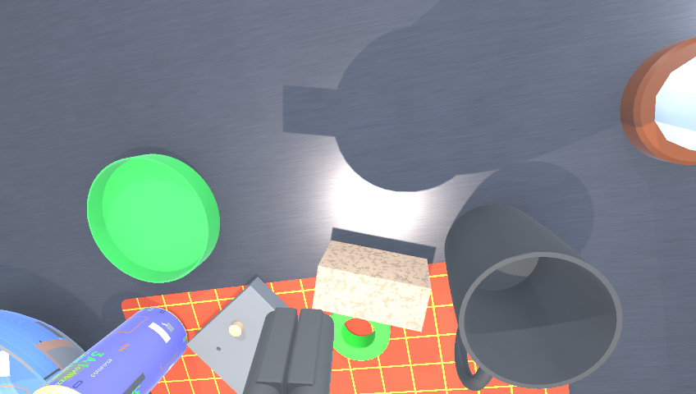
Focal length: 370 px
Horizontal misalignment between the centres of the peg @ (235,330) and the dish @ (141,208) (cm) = 13 centimeters
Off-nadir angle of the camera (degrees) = 16 deg
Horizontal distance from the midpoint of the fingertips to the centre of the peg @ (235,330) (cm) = 17 centimeters
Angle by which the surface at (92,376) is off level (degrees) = 90 deg
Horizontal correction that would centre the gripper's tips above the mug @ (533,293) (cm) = 12 centimeters
